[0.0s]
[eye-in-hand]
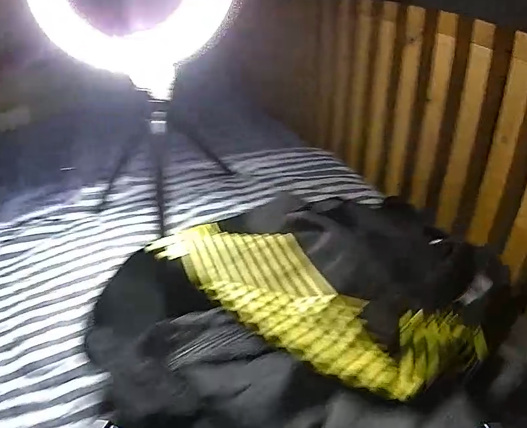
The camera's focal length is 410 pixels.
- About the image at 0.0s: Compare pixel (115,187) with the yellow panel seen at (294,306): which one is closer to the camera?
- The yellow panel seen at (294,306)
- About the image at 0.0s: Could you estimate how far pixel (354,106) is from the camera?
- 21.3 inches
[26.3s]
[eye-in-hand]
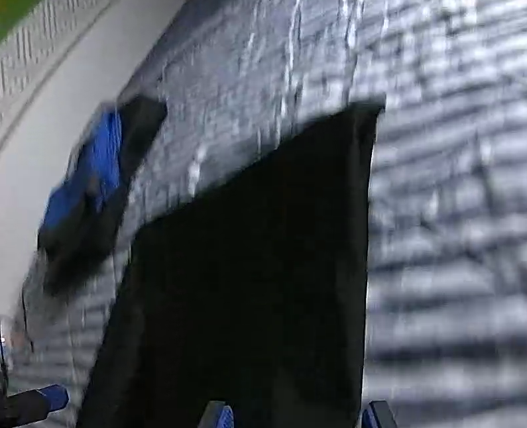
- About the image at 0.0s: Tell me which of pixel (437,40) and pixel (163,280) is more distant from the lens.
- Pixel (437,40)
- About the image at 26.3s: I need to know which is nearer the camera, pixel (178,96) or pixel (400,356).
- Pixel (400,356)
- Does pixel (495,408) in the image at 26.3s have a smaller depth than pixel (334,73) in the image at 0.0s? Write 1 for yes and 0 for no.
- 1
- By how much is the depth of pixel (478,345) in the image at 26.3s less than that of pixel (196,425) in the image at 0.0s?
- 2.2 inches
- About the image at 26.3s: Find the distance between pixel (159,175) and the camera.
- 16.9 inches
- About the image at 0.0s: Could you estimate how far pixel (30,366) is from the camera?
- 11.7 inches
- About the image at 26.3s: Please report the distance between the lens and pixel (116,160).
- 17.5 inches
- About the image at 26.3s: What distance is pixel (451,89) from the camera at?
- 8.4 inches
